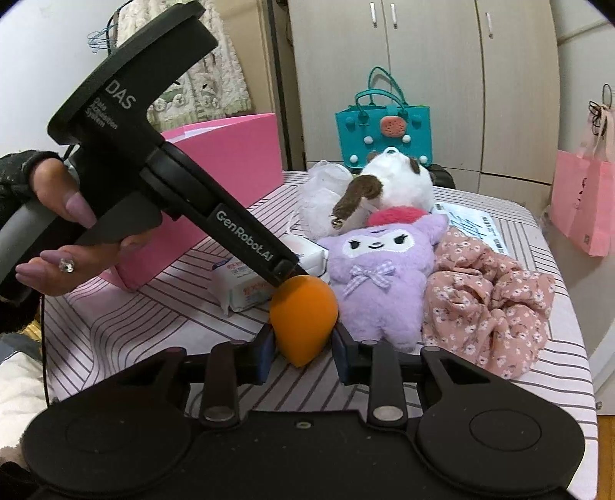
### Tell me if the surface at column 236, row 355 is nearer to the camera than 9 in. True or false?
true

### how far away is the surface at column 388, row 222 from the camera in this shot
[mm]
217 mm

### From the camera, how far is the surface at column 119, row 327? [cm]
18.4 cm

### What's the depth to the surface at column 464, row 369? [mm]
79 mm

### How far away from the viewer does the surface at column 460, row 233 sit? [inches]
6.8 in

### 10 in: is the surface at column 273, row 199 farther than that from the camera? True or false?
true

